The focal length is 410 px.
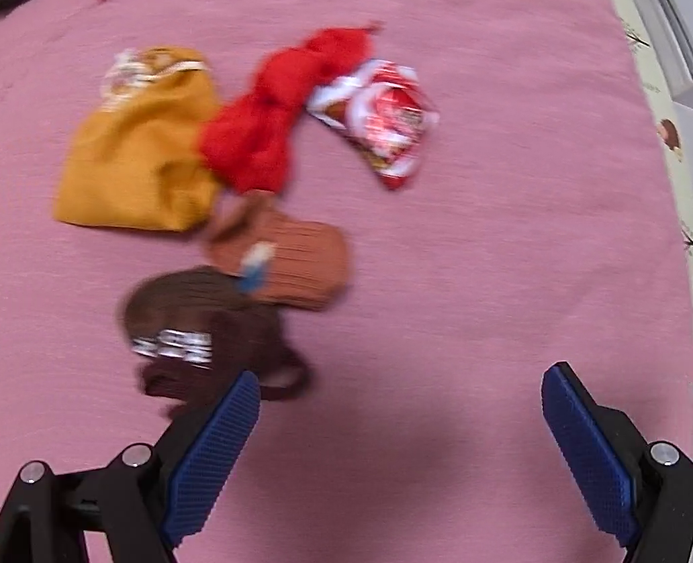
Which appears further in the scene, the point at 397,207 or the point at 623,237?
the point at 623,237

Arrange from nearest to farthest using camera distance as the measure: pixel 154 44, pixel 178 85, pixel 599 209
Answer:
pixel 178 85 < pixel 154 44 < pixel 599 209

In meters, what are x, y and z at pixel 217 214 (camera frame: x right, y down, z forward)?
(-0.083, -0.041, 0.251)

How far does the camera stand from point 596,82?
0.32m

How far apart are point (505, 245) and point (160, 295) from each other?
0.760 ft

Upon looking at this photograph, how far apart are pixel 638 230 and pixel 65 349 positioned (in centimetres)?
46.9

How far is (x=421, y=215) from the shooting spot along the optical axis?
27.0 cm

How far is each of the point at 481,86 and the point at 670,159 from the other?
1.18m

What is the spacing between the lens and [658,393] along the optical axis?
0.950ft

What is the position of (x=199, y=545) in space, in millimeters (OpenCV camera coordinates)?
(-105, 177, 225)

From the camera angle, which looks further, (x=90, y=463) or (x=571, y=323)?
(x=571, y=323)

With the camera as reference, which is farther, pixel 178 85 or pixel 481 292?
pixel 481 292

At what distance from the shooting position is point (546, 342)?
0.902 ft

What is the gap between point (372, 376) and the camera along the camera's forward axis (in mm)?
254

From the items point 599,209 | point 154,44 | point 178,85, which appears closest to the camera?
point 178,85

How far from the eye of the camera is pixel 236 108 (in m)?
0.22

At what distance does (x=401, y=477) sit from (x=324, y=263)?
5.90 inches

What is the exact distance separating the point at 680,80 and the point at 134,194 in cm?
162.5

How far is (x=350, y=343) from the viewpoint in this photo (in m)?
0.26

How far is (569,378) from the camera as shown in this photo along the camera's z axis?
96 millimetres

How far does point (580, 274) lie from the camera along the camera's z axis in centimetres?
28.6

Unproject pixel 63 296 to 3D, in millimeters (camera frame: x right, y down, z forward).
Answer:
(-191, 12, 230)

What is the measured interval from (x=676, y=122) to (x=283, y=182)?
1.49 m
